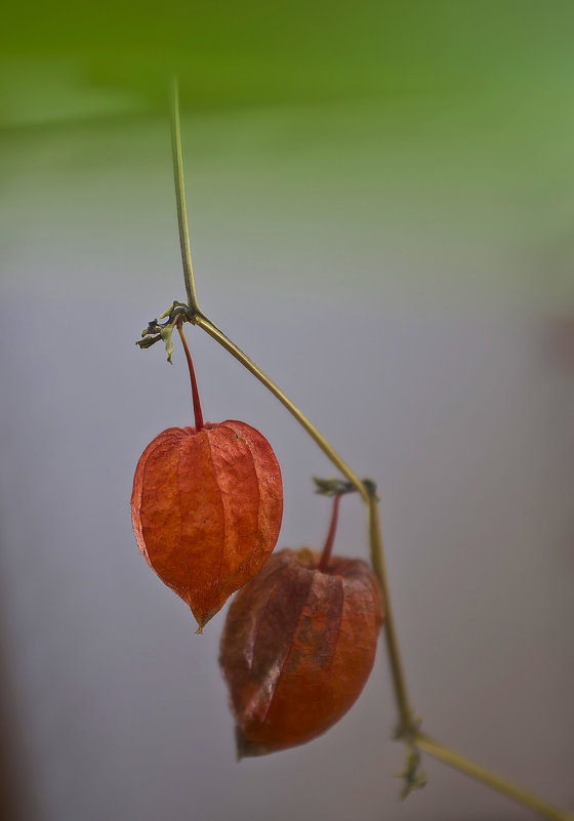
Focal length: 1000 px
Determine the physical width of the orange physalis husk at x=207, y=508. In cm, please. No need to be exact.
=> Probably around 3 cm.
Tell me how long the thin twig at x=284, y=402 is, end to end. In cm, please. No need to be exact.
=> It's 6 cm long.
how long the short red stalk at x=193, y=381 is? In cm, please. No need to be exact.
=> Around 3 cm, longest side.
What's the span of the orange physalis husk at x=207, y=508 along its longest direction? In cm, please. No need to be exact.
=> 7 cm or so.
